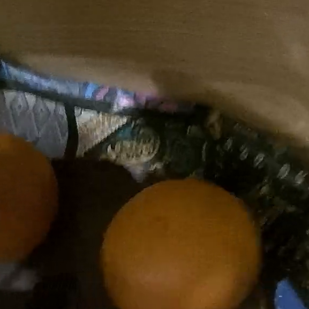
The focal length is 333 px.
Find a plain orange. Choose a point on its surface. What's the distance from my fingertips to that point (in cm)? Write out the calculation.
Where the fingertips would meet: pixel (171, 290), depth ~ 12.9 cm
Plain orange: pixel (178, 253), depth ~ 11.1 cm
Forward = object depth - fingertip depth = 11.1 - 12.9 = -1.8 cm
Right of the fingertips ~ 0.2 cm
Down from the fingertips ~ -1.8 cm
Total distance = sqrt(forward**2 + right**2 + down**2) = sqrt((-1.8)**2 + 0.2**2 + (-1.8)**2) = 2.6 cm
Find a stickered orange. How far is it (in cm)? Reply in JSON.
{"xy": [1, 186], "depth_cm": 13.6}
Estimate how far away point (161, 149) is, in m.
0.181
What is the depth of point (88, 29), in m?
0.154
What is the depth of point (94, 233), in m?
0.170
